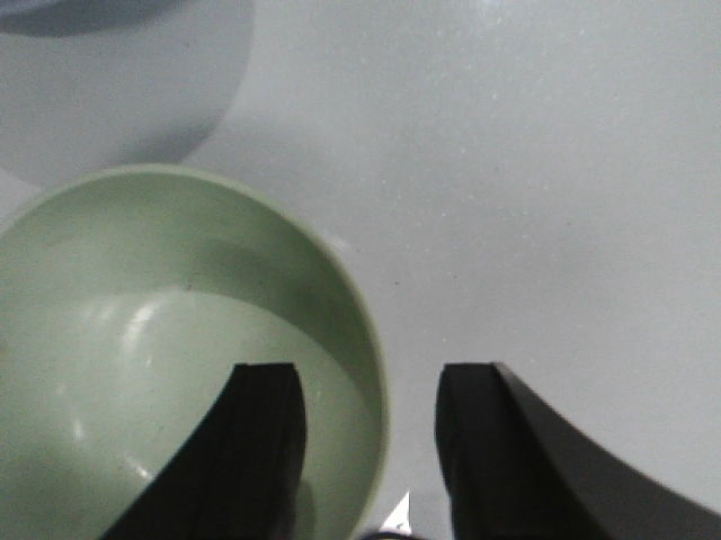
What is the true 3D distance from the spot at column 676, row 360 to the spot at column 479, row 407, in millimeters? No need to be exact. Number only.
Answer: 134
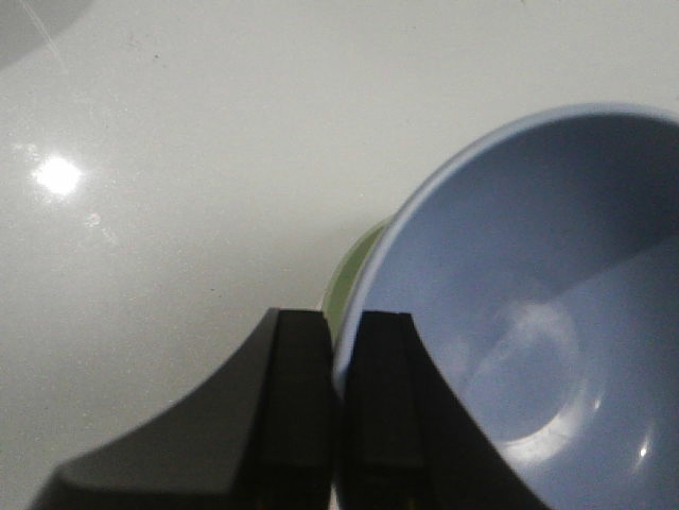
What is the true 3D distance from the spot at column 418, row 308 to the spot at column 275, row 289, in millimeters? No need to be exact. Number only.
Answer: 152
